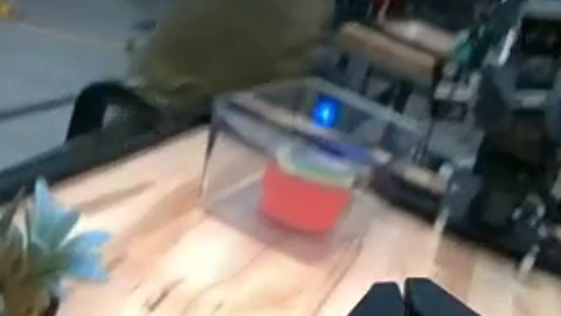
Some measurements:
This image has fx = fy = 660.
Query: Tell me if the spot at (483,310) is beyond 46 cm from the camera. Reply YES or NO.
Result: YES
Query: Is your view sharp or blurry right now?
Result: It is blurry, as if the camera was moving.
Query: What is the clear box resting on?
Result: A wooden tabletop
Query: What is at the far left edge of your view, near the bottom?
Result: A plant with pale blue leaves
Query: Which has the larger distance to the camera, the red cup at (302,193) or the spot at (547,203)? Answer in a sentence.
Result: From the camera's viewpoint, the farther of the red cup at (302,193) and the spot at (547,203) is the spot at (547,203).
